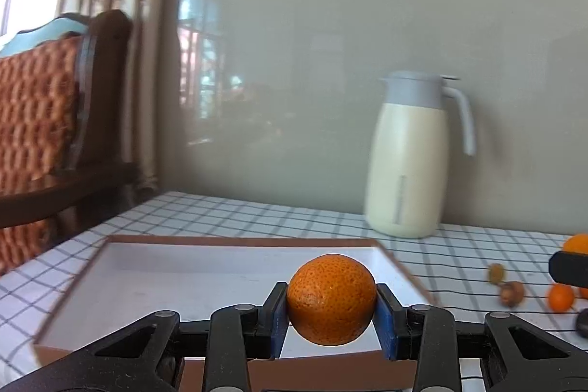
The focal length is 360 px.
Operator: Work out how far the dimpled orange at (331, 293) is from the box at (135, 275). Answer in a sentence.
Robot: The dimpled orange at (331, 293) and the box at (135, 275) are 35.1 cm apart.
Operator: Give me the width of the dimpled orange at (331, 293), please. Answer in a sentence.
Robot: Side to side, the width of the dimpled orange at (331, 293) is about 3.3 cm.
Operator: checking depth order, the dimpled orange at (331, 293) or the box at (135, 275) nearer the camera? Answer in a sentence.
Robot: Between the dimpled orange at (331, 293) and the box at (135, 275), the lens is nearest to the dimpled orange.
